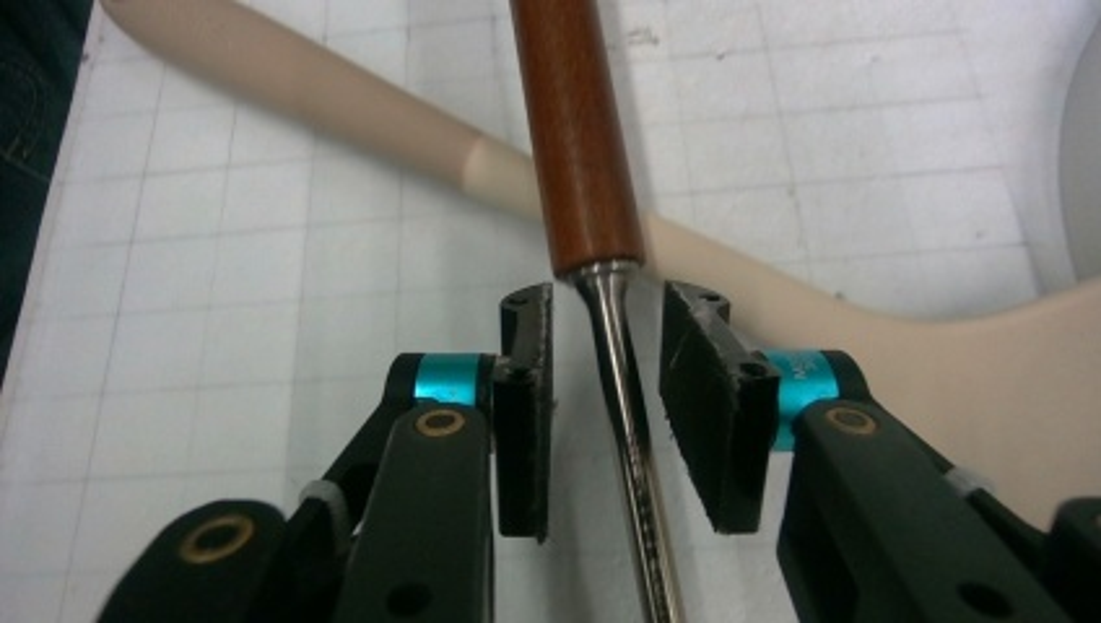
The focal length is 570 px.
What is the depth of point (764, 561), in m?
0.111
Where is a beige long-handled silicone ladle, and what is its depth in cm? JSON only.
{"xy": [988, 382], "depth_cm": 10.3}
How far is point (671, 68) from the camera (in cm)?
14.5
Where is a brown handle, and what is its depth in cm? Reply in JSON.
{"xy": [593, 232], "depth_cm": 8.9}
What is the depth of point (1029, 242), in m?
0.124
